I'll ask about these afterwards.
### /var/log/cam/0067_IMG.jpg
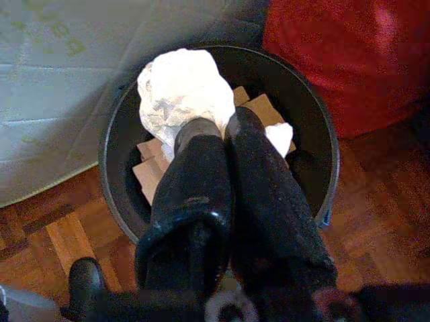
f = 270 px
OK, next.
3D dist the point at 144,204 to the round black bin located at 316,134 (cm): 24.5
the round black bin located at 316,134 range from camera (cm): 34.0
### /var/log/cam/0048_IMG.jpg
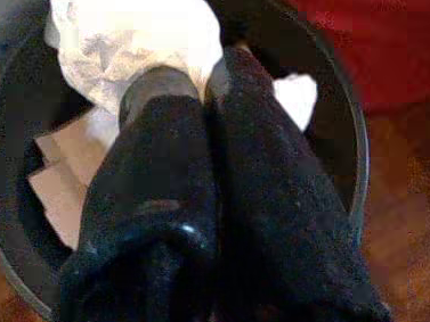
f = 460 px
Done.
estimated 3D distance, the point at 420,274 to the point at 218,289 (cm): 62.4
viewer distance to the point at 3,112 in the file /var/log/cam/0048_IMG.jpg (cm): 32.4
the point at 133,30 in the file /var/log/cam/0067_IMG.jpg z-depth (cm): 28.1
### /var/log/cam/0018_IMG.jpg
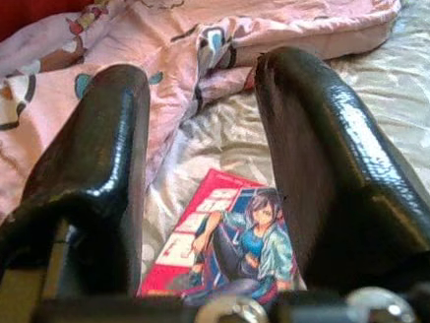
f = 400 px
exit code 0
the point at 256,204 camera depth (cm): 48.4
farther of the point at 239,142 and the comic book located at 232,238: point at 239,142
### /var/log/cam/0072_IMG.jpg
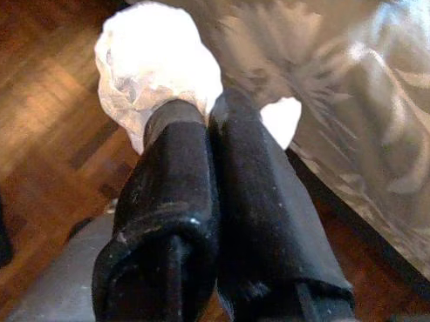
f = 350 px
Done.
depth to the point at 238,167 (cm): 6.1
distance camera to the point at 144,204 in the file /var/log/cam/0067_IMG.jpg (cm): 37.0
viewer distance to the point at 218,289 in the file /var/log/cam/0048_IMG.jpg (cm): 6.2
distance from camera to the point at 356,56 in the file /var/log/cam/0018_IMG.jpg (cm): 72.7
